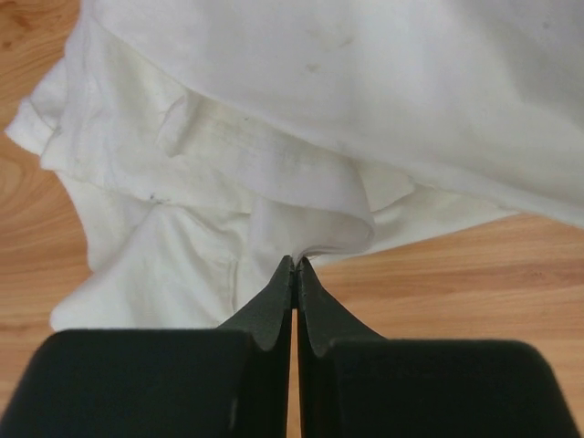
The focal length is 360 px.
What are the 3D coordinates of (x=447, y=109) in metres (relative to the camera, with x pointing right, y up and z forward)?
(0.062, 0.047, 0.148)

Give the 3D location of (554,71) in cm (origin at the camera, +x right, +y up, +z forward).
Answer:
(10.3, 6.0, 14.1)

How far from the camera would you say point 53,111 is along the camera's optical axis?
202 mm

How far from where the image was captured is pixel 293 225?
166mm

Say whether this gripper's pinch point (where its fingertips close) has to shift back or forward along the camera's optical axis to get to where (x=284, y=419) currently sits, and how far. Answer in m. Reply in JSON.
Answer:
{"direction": "back", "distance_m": 0.082}

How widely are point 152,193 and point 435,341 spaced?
0.605 ft

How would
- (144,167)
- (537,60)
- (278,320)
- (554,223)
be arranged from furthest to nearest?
1. (144,167)
2. (554,223)
3. (537,60)
4. (278,320)

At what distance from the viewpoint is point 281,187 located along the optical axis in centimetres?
16.4

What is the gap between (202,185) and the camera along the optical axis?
0.188m

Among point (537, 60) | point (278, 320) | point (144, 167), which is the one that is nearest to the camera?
point (278, 320)

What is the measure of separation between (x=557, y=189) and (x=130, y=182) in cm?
20.9

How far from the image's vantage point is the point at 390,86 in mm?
148

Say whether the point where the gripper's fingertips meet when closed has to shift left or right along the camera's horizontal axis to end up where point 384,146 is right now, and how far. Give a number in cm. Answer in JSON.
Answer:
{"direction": "right", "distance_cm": 3.8}

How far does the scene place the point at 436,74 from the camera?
145 mm

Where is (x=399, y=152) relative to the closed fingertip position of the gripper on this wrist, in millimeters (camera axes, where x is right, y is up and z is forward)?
(44, 50, 2)

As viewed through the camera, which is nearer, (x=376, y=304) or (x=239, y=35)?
(x=239, y=35)

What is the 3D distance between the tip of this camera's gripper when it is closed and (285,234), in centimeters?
2.3

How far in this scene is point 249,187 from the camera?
171 millimetres

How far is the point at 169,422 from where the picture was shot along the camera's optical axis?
2.9 centimetres

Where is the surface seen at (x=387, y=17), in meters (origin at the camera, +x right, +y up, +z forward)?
(0.036, 0.082, 0.142)

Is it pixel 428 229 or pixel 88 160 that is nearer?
pixel 428 229

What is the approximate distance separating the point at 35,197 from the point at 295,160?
0.209m

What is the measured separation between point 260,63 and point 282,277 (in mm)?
90

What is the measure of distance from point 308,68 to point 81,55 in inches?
4.94

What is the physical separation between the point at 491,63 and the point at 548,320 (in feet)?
0.437

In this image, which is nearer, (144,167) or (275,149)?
(275,149)

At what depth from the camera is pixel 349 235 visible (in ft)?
0.558
